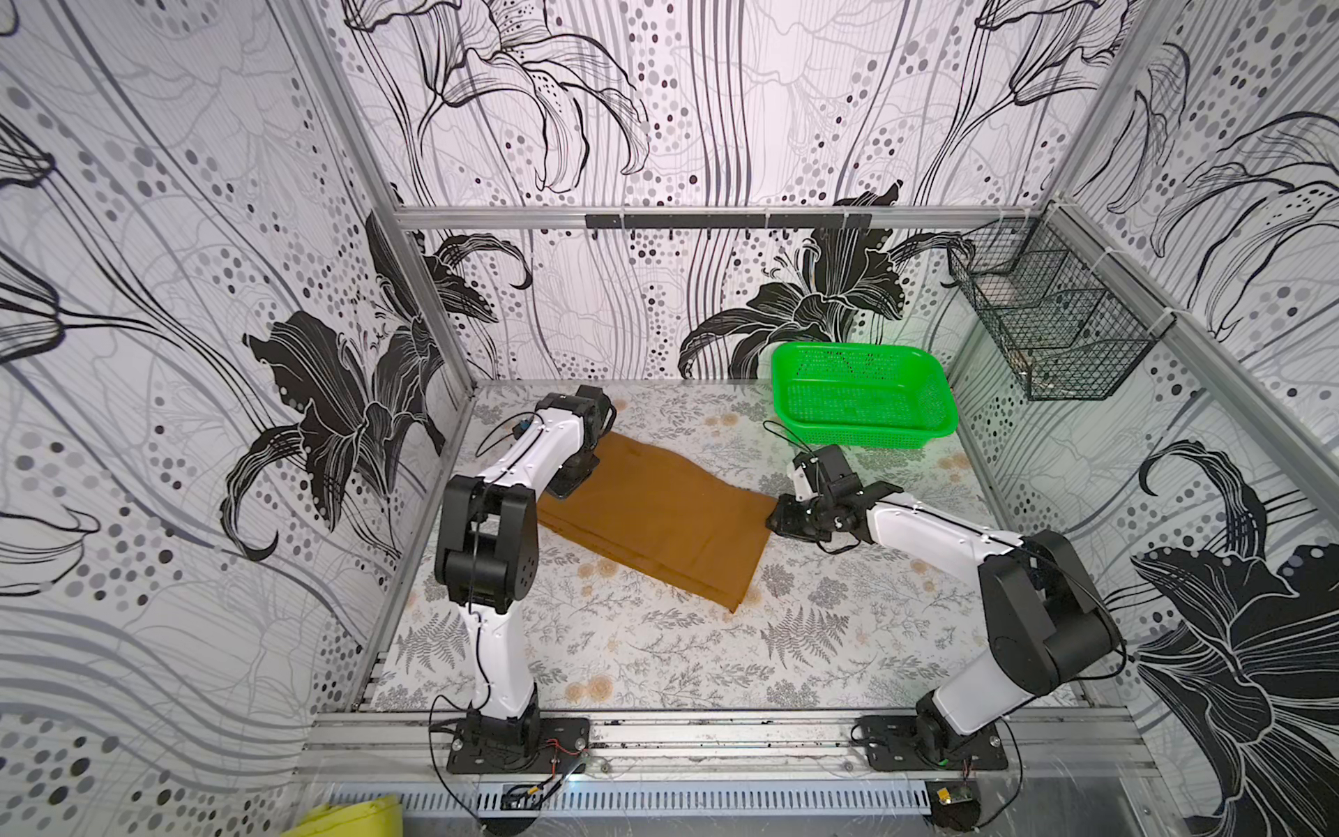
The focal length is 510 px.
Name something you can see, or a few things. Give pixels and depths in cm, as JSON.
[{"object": "green plastic basket", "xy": [829, 395], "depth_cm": 121.1}]
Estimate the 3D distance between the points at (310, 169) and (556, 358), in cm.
57.0
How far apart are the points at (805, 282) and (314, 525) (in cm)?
98.6
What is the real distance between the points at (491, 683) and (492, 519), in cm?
23.4
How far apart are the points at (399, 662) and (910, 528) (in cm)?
81.8
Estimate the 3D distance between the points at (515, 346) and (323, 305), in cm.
44.4
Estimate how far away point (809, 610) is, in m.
0.89
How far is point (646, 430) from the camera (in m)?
1.15
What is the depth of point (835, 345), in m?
1.19
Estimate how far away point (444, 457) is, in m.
1.16
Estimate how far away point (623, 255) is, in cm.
102.1
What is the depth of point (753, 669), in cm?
82.4
